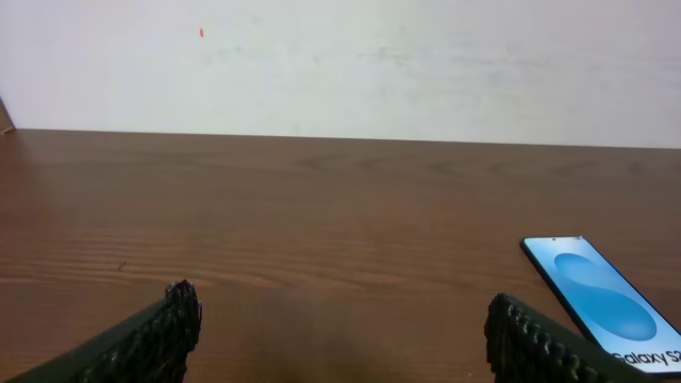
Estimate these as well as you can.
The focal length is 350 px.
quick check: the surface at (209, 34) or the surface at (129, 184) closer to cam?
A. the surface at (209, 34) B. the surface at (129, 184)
B
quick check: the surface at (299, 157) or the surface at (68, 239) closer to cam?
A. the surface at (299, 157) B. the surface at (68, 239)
B
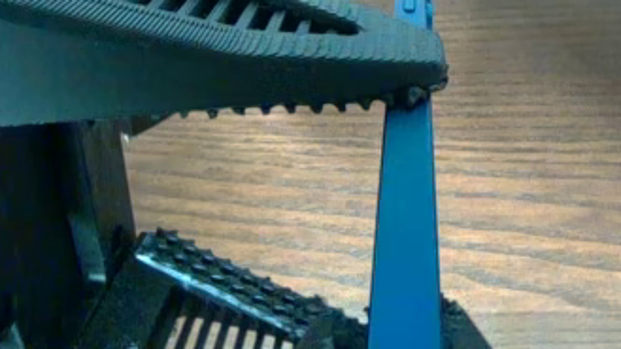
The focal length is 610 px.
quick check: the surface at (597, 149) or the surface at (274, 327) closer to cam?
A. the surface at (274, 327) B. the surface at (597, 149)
A
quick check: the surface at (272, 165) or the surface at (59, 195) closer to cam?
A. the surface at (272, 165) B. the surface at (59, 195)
B
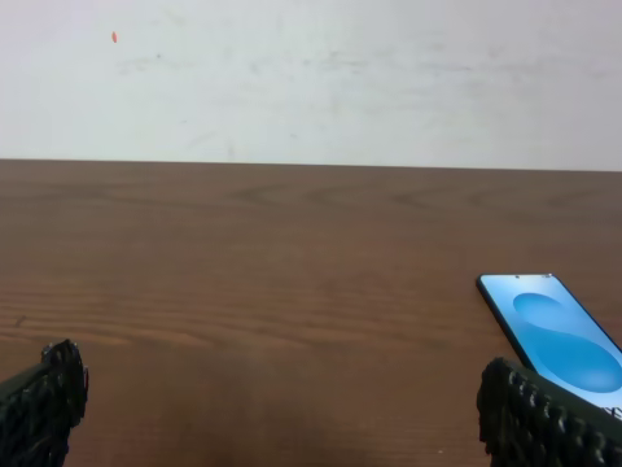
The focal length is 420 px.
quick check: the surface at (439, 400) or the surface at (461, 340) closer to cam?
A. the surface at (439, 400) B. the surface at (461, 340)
A
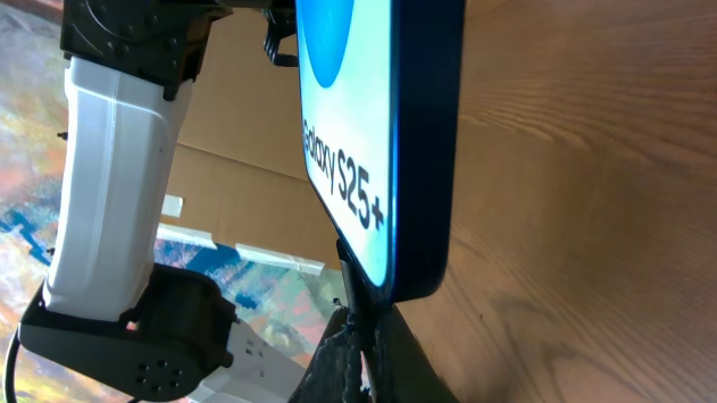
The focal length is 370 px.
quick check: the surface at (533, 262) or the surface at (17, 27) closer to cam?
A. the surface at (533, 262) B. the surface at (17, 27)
A
